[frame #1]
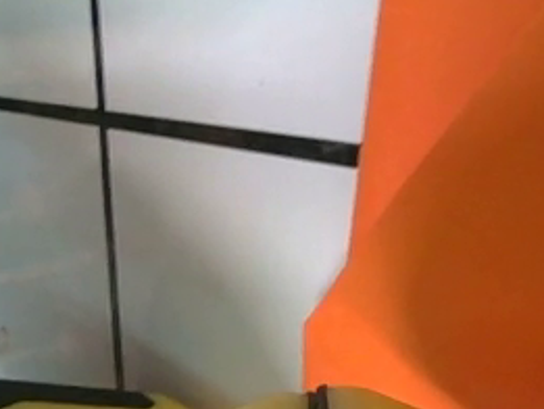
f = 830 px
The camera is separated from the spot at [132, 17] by 7 inches.
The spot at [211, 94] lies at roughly 6 inches from the camera.
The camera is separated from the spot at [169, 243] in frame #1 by 7 inches.
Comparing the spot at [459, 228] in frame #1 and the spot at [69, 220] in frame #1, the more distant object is the spot at [69, 220] in frame #1.
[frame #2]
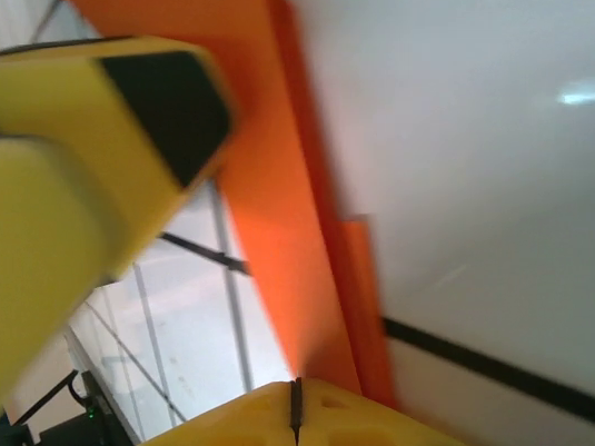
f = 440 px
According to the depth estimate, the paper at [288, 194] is 3 inches from the camera.
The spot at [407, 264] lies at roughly 3 inches from the camera.
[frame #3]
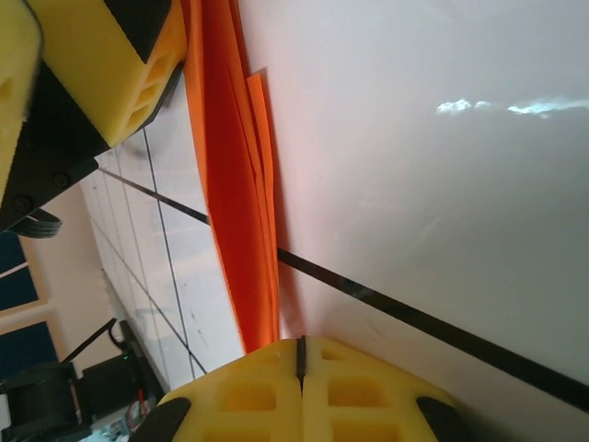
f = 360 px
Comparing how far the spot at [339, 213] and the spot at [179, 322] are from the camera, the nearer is the spot at [339, 213].
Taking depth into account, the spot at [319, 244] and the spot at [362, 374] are 1 inch apart.
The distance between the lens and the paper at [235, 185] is 4 inches.
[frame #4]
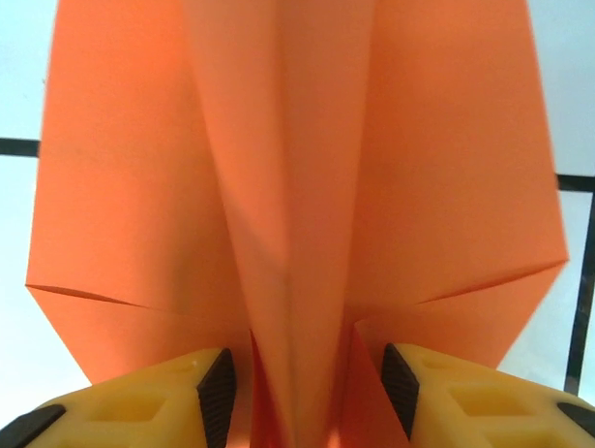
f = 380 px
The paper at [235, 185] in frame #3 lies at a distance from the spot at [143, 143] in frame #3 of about 5 inches.
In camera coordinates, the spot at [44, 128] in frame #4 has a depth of 3 inches.
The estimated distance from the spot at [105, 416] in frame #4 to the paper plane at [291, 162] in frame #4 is 2 inches.
